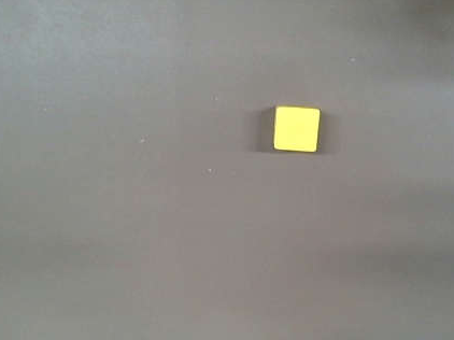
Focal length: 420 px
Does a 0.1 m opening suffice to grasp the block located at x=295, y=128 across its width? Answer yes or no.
Yes
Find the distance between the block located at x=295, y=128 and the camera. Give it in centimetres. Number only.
48.8
